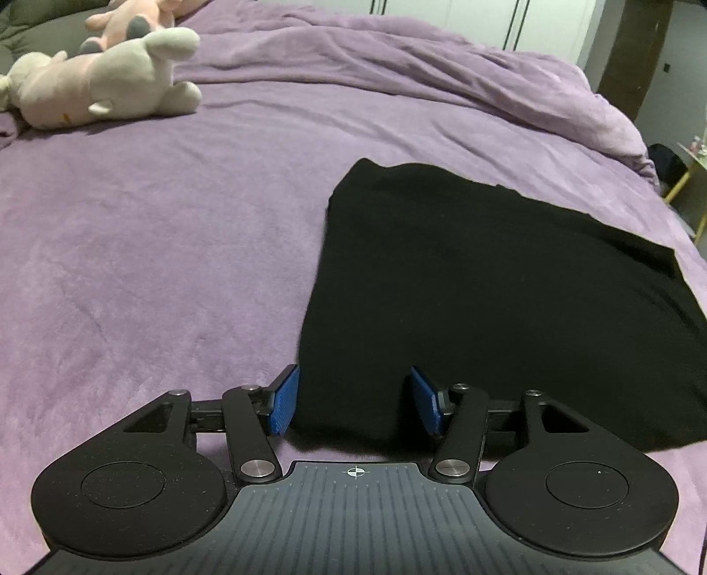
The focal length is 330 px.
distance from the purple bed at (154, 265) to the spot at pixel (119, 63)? I get 38.0 cm.
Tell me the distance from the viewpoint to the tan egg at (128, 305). The camera can't see the tan egg from here.
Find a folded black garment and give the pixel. (507, 287)
